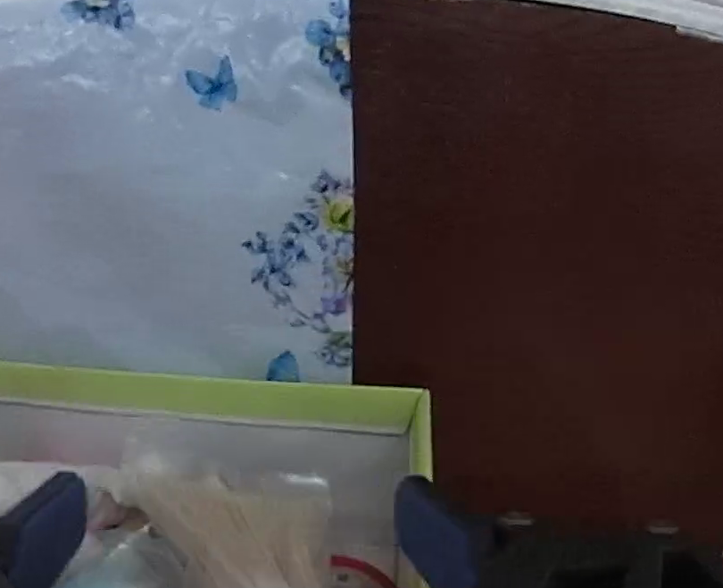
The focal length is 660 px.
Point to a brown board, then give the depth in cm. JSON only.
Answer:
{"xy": [577, 263], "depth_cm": 24.5}

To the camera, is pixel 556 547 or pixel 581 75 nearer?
pixel 556 547

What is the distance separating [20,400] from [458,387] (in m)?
0.189

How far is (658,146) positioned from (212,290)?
181 millimetres

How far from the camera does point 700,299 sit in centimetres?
24.7

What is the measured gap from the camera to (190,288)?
0.832 ft

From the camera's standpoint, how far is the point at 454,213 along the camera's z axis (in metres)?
0.241

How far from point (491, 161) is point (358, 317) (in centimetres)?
7.8

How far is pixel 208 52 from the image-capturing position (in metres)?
0.222

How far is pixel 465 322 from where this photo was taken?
0.255m

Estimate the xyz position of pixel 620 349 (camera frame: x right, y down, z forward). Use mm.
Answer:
(107, 21, 256)

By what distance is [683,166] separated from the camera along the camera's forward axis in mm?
230

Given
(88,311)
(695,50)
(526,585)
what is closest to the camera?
(526,585)

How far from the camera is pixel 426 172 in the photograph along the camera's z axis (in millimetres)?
236

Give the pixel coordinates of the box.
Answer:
(420, 459)

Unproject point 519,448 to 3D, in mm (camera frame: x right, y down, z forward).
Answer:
(69, 64, 274)

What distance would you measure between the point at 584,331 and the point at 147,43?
198mm

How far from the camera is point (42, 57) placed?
22.2cm

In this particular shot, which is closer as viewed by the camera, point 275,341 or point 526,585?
point 526,585
